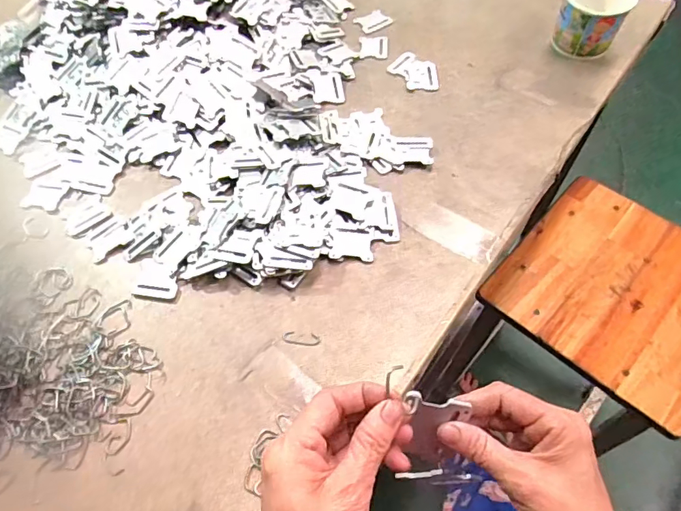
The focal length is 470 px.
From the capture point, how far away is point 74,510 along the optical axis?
40.3 cm

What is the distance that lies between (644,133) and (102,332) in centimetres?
166.2

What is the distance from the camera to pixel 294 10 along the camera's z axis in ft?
2.376

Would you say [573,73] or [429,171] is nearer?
[429,171]

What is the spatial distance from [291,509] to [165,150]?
19.93 inches

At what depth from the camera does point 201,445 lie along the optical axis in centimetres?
42.7

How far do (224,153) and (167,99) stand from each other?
119 mm

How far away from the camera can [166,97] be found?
0.625 m

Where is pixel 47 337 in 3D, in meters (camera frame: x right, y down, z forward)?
(-0.304, 0.085, 0.484)

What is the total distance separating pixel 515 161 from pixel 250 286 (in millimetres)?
352

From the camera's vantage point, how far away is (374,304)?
49.3 cm

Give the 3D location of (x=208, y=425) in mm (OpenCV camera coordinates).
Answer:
(-124, 160, 437)

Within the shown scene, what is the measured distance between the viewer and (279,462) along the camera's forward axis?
233mm

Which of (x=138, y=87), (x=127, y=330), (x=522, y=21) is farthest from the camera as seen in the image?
(x=522, y=21)

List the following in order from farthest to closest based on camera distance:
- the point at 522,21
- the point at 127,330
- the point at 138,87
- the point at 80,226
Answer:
the point at 522,21 → the point at 138,87 → the point at 80,226 → the point at 127,330

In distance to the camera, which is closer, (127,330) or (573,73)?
(127,330)

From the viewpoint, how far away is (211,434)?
43.3 centimetres

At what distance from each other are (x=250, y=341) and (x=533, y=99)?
1.622 ft

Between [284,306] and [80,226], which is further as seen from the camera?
[80,226]

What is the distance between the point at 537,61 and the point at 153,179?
1.843 feet

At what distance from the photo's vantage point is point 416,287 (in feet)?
1.636

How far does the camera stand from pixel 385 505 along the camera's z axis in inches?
38.22

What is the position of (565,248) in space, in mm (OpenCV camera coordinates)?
(334, -10, 695)
